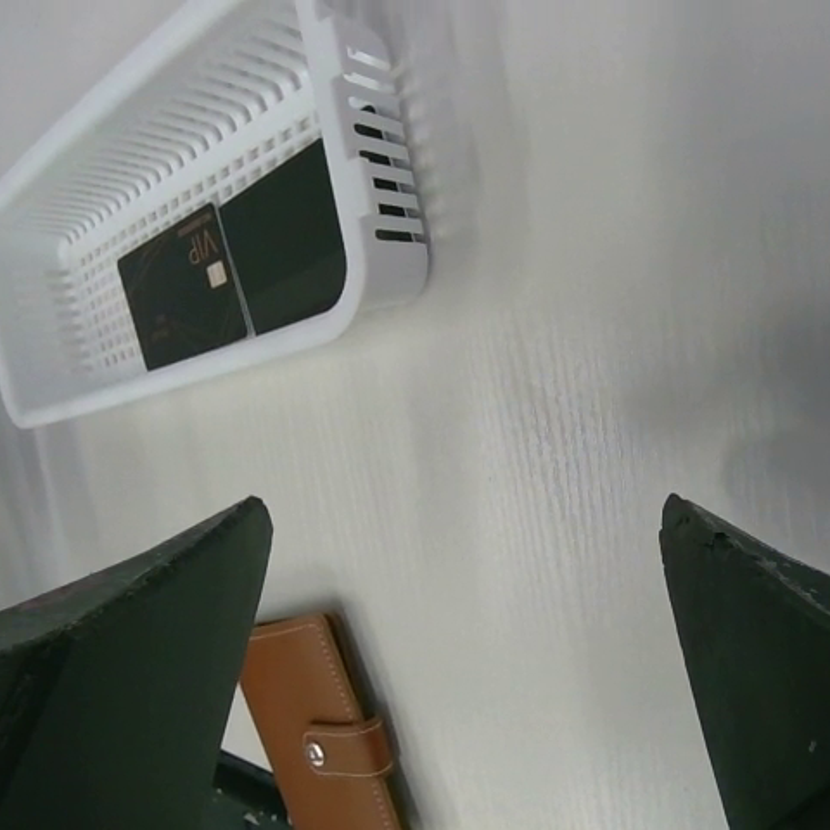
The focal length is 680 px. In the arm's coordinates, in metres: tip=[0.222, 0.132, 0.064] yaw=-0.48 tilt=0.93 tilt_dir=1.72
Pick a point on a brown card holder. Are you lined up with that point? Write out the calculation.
Brown card holder: at (331, 756)
Going straight down, the gripper lands at: (583, 468)
Offset right in the picture: about -0.097 m
Offset up in the picture: about -0.127 m
Picture right, in the arm's axes = (cos(yaw), sin(yaw)) = (cos(-0.48), sin(-0.48)) = (0.887, -0.462)
Picture up, in the arm's axes = (-sin(yaw), cos(yaw)) = (0.462, 0.887)
Move = offset right * picture right + offset up * picture up = -0.097 * (0.887, -0.462) + (-0.127) * (0.462, 0.887) = (-0.145, -0.068) m
Goal = tip + move = (0.222, 0.132) + (-0.145, -0.068) = (0.077, 0.064) m
Length of the move = sqrt((-0.145)^2 + (-0.068)^2) = 0.160 m
Lined up (within 0.02 m)? 0.160 >= 0.02, so no
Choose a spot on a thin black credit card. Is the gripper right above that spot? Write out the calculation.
Thin black credit card: at (177, 277)
Going straight down, the gripper lands at: (583, 468)
Offset right in the picture: about -0.191 m
Offset up in the picture: about 0.055 m
Picture right, in the arm's axes = (cos(yaw), sin(yaw)) = (cos(-0.48), sin(-0.48)) = (0.887, -0.462)
Picture up, in the arm's axes = (-sin(yaw), cos(yaw)) = (0.462, 0.887)
Move = offset right * picture right + offset up * picture up = -0.191 * (0.887, -0.462) + 0.055 * (0.462, 0.887) = (-0.144, 0.137) m
Goal = tip + move = (0.222, 0.132) + (-0.144, 0.137) = (0.078, 0.269) m
Length of the move = sqrt((-0.144)^2 + 0.137^2) = 0.199 m
Lined up (within 0.02 m)? 0.199 >= 0.02, so no
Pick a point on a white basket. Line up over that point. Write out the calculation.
White basket: at (237, 82)
Going straight down, the gripper lands at: (583, 468)
Offset right in the picture: about -0.126 m
Offset up in the picture: about 0.118 m
Picture right, in the arm's axes = (cos(yaw), sin(yaw)) = (cos(-0.48), sin(-0.48)) = (0.887, -0.462)
Picture up, in the arm's axes = (-sin(yaw), cos(yaw)) = (0.462, 0.887)
Move = offset right * picture right + offset up * picture up = -0.126 * (0.887, -0.462) + 0.118 * (0.462, 0.887) = (-0.057, 0.163) m
Goal = tip + move = (0.222, 0.132) + (-0.057, 0.163) = (0.165, 0.295) m
Length of the move = sqrt((-0.057)^2 + 0.163^2) = 0.173 m
Already lined up (within 0.02 m)? 0.173 >= 0.02, so no
